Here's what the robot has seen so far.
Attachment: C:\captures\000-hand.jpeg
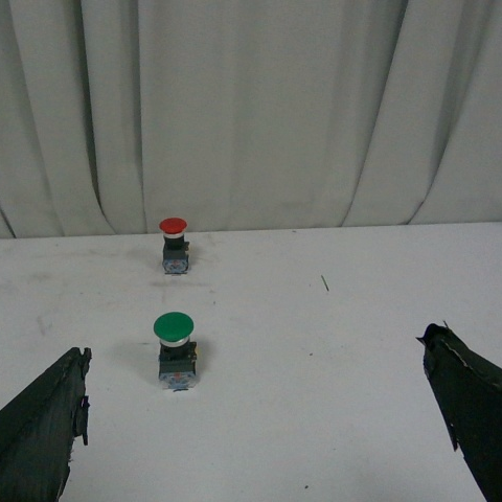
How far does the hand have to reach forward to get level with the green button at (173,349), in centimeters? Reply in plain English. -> 22.1 cm in the pointing direction.
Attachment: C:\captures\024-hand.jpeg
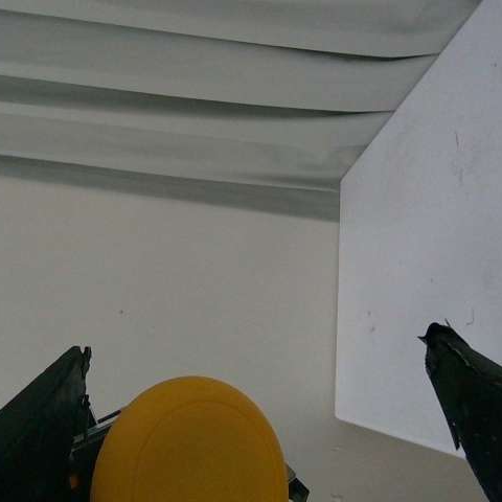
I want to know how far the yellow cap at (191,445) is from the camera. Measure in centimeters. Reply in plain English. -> I'd estimate 7.8 cm.
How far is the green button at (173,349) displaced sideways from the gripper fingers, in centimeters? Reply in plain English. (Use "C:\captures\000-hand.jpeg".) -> 4.0 cm left, more or less.
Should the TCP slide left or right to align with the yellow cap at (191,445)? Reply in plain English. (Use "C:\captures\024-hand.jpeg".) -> I'm going with left.
